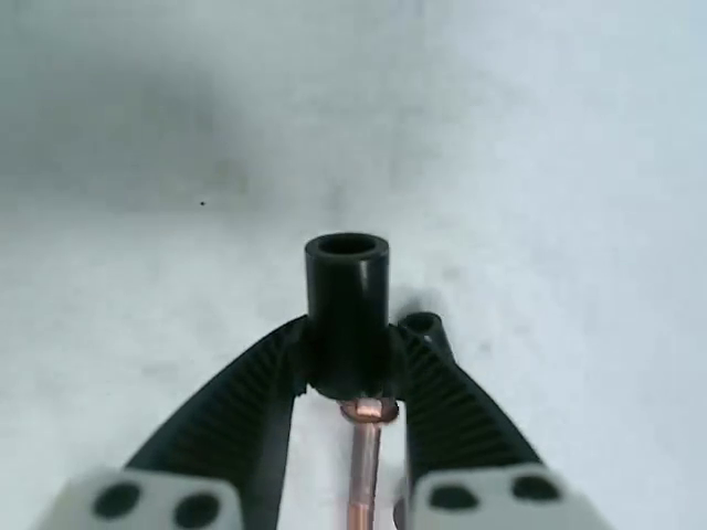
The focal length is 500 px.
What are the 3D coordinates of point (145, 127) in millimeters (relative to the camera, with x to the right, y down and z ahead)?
(-61, -38, 138)

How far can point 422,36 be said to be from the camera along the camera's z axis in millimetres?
169

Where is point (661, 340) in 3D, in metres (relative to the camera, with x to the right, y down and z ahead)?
(0.150, 0.038, 0.255)

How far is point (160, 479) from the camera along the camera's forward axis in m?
0.078

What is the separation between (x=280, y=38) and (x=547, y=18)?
103mm

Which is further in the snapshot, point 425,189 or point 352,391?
point 425,189

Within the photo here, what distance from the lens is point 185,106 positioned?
14.1cm

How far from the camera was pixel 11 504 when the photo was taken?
137 millimetres

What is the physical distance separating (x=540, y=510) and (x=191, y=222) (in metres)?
0.117

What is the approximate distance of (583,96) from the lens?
0.660ft

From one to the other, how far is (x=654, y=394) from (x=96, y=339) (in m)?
0.260

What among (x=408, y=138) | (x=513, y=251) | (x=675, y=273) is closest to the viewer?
(x=408, y=138)

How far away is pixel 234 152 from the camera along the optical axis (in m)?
0.149

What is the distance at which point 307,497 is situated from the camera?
0.179m

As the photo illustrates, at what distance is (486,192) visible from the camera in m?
0.190

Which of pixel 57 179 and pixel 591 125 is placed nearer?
pixel 57 179

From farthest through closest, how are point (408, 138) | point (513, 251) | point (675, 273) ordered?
1. point (675, 273)
2. point (513, 251)
3. point (408, 138)

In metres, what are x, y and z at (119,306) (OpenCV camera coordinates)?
(-0.070, 0.012, 0.141)

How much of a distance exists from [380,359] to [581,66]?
14.9 centimetres

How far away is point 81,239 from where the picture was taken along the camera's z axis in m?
0.135

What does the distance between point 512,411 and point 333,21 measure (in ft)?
0.553

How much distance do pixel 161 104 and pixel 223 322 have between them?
0.216ft

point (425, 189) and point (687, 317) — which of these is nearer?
point (425, 189)
